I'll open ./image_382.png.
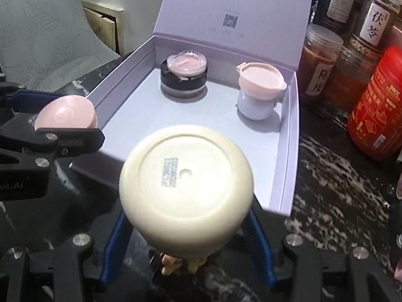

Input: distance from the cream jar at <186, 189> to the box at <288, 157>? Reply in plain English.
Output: About 0.175m, straight-line.
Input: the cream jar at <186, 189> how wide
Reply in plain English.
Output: Probably around 0.049m.
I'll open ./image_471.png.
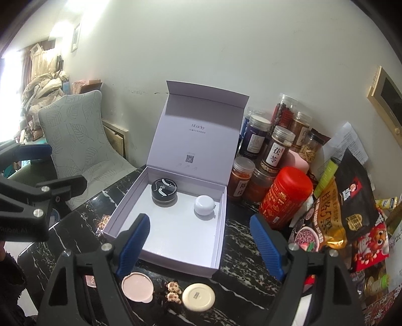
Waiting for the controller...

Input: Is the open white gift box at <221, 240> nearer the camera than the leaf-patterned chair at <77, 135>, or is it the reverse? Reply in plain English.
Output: I'd say the open white gift box.
